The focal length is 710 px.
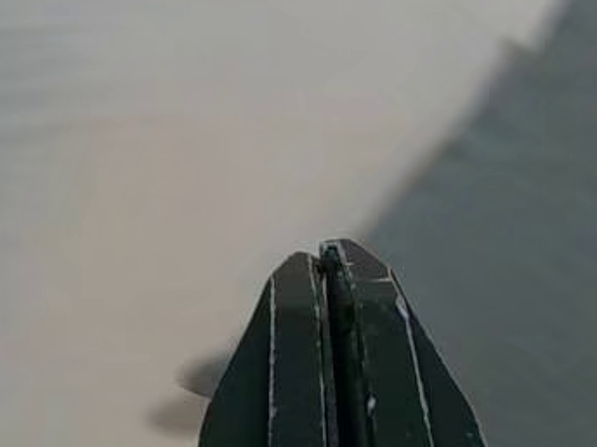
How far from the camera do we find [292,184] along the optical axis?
505mm

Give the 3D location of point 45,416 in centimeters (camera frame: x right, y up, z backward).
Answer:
(-14.7, -11.3, -41.0)

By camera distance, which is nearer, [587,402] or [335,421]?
[335,421]

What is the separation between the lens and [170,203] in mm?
499

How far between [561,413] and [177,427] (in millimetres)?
212

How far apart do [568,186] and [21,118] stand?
42.6cm

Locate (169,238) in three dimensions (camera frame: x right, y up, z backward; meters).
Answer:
(-0.088, -0.010, -0.480)

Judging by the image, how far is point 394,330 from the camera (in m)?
0.082

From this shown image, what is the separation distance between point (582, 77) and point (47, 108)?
40.4cm

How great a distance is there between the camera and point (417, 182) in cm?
37.3

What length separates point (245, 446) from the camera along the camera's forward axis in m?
0.071

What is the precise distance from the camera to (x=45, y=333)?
1.451ft

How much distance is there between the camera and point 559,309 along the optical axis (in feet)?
0.976

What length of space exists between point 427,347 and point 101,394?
36.8cm

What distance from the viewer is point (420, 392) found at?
0.247ft

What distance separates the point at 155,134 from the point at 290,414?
0.493 m

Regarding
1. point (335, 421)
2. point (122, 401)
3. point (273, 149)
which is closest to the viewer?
point (335, 421)

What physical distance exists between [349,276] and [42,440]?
0.367 m

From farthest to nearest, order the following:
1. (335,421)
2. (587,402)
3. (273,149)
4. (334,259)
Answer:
(273,149)
(587,402)
(334,259)
(335,421)

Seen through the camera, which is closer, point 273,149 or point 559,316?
point 559,316

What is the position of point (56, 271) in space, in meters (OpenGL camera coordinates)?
(-0.163, -0.032, -0.470)

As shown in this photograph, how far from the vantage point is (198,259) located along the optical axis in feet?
1.531

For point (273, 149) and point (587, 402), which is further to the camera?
point (273, 149)
